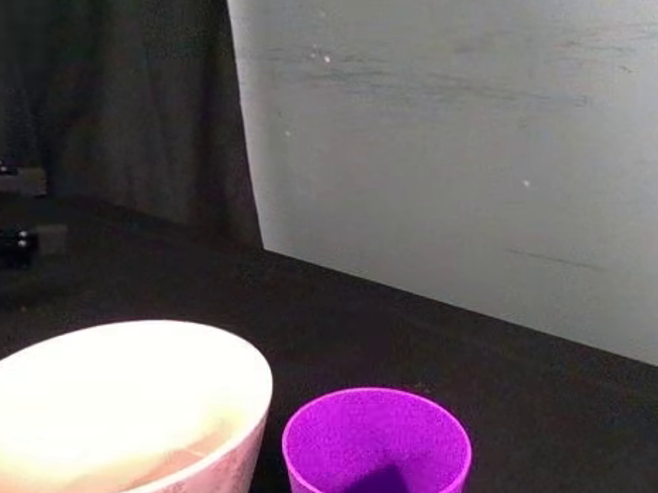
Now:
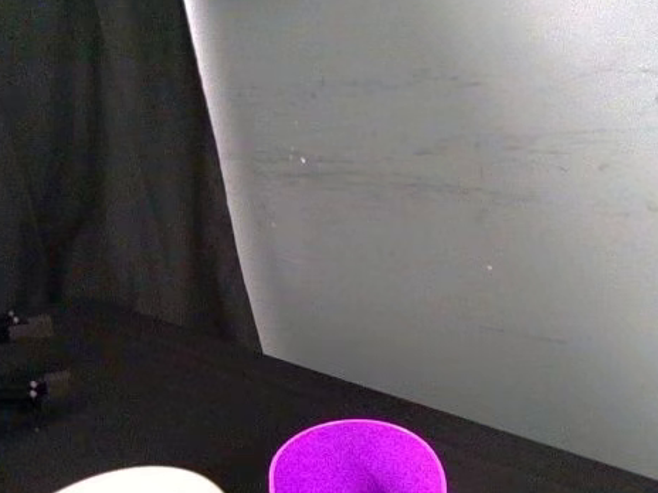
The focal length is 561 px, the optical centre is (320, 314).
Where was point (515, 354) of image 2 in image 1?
[544, 281]
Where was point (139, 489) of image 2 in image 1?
[147, 343]
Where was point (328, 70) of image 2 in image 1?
out of view
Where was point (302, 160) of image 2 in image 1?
[326, 59]
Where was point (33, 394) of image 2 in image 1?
[22, 244]
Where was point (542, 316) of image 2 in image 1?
[579, 239]
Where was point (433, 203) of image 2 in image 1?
[470, 109]
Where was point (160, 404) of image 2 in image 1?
[163, 292]
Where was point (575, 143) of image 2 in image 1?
[643, 38]
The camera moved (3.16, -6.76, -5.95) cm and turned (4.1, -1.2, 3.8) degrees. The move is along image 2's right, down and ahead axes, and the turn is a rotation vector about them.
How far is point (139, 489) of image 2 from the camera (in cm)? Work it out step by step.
In image 1: (147, 343)
Lens distortion: small
Without the rotation = (147, 343) rotated by (-4.1, 1.2, -3.8) degrees = (162, 394)
Shift in y = 394 − 489 = -95 px
Pixels from centre = 394 − 314 = 80 px
Depth = (focal length × move down − pixels from centre × move ahead) ÷ shift = (561 × (-6.76) − 80 × (-5.95)) ÷ (-95) = (-3792.36 − (-476)) ÷ (-95) = -3316.36 ÷ (-95) = 34.9 cm
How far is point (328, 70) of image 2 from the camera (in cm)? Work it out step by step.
In image 1: out of view, so can't triangulate
Depth ≈ 81.1 cm
